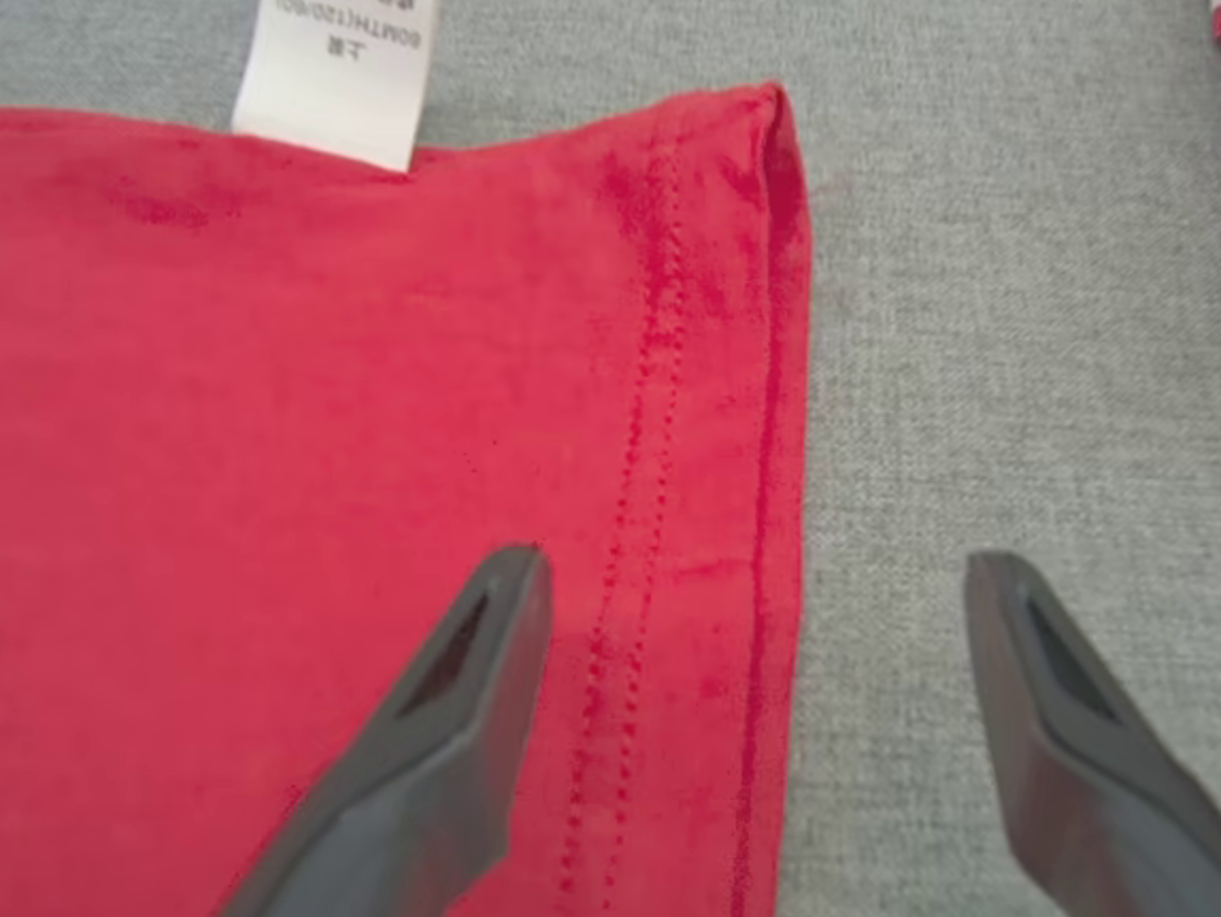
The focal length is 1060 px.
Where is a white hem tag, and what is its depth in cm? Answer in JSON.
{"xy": [345, 3], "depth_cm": 15.4}
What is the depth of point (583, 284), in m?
0.15
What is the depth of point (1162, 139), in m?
0.18
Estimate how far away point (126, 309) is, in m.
0.15
